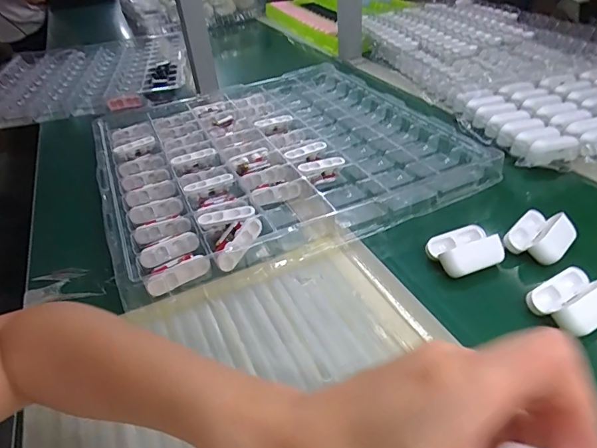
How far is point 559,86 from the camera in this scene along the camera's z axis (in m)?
0.695

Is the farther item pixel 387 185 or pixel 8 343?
pixel 387 185

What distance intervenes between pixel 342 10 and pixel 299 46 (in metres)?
0.269

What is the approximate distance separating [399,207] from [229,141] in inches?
11.82

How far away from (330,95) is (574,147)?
1.328ft

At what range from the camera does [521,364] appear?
0.451 ft

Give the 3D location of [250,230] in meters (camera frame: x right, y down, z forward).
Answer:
(-0.050, 0.007, 0.443)

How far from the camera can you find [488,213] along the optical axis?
545 millimetres

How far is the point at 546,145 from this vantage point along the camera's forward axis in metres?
0.539

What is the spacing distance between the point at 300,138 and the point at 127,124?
1.032 feet

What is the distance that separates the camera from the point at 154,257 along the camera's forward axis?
446 mm

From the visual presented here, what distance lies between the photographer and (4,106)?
2.909 feet

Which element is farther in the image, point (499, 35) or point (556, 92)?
point (499, 35)

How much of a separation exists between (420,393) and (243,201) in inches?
14.72

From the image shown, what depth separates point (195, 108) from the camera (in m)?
0.744

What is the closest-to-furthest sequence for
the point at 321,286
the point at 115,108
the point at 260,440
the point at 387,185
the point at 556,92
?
the point at 260,440 < the point at 321,286 < the point at 387,185 < the point at 556,92 < the point at 115,108

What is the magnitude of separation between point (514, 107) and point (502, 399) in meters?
0.618

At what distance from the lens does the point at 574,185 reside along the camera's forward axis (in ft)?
1.819

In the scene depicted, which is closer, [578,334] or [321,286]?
[578,334]

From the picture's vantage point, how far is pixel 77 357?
0.218 meters

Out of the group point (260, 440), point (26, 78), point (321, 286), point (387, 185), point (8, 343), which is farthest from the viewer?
point (26, 78)

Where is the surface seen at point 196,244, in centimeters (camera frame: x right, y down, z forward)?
(-11.1, 2.2, 46.1)

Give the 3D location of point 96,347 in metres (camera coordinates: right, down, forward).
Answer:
(-0.104, 0.064, 0.217)
